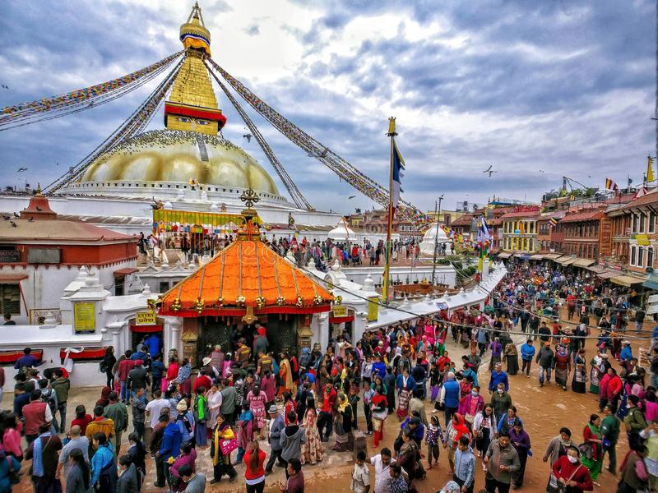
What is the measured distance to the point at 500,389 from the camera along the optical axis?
6688 mm

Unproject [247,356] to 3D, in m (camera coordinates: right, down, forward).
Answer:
(-1.83, 2.45, 8.41)

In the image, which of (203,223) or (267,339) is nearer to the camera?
(267,339)

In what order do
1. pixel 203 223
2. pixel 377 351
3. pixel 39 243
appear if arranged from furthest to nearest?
1. pixel 203 223
2. pixel 39 243
3. pixel 377 351

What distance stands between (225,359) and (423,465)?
15.8ft

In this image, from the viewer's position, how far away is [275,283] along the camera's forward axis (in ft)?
32.6

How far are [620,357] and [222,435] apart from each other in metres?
11.9

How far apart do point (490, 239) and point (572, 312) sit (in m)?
7.90

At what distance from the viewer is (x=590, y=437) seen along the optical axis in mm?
5871

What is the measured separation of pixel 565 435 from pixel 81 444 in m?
6.55

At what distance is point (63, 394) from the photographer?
6980 millimetres

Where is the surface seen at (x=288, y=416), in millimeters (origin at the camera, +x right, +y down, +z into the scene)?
(-607, 2533, 5621)

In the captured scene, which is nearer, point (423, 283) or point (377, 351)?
point (377, 351)

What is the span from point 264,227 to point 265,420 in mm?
15325

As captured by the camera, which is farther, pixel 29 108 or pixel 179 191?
pixel 179 191

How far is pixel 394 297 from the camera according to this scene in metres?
16.8

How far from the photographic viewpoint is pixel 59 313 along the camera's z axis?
1130 centimetres

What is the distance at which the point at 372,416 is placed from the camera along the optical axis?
7223 millimetres

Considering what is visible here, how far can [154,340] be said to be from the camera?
9.98 m

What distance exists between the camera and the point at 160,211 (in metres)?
15.6

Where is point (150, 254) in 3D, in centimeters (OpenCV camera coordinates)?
(-820, 36, 1736)

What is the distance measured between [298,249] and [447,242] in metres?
14.3

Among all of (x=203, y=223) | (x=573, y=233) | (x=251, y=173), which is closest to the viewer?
(x=203, y=223)
